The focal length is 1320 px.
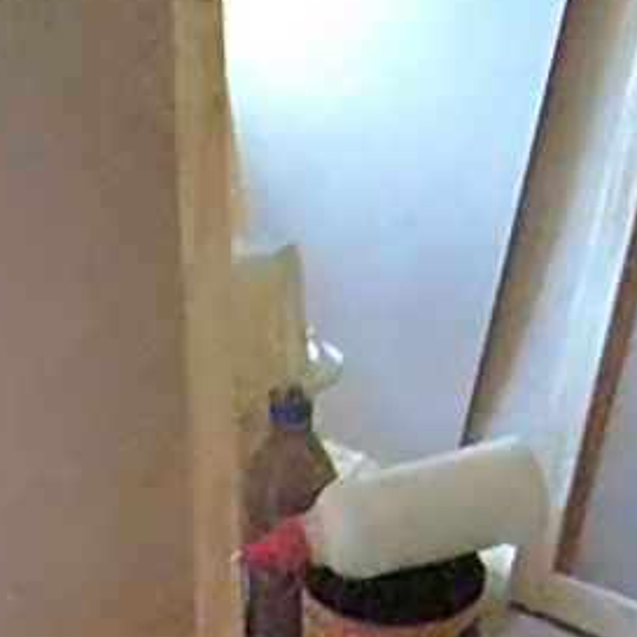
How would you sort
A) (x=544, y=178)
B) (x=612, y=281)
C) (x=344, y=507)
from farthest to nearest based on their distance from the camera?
1. (x=544, y=178)
2. (x=612, y=281)
3. (x=344, y=507)

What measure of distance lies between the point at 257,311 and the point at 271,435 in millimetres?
97

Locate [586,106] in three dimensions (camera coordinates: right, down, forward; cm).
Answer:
(24.4, -19.3, 120.8)

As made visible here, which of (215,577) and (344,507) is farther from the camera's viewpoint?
(215,577)

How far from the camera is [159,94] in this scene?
38.70 inches

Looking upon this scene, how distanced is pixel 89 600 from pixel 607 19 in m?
0.69

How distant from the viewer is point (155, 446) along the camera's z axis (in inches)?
40.21

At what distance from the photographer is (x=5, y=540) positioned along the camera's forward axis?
1.03 meters

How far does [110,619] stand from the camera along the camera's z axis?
1.03m

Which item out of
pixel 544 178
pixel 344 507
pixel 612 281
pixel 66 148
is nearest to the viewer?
pixel 344 507

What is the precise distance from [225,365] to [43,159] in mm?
208

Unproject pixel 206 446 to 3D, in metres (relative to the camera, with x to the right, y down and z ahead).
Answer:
(-0.086, 0.099, 1.015)

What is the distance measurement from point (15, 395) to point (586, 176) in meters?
0.54

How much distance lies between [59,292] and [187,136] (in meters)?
0.16

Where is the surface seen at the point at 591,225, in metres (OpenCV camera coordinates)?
(0.241, -0.082, 1.174)

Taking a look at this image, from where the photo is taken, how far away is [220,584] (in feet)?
3.33

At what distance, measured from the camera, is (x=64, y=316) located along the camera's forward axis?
1.02 meters

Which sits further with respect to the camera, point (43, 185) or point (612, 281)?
point (612, 281)

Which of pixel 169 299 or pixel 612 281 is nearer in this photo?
pixel 169 299

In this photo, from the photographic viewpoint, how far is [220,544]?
3.340 feet

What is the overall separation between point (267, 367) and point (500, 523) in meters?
0.22

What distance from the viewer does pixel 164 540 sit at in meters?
1.02

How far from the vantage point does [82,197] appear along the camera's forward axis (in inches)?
39.44
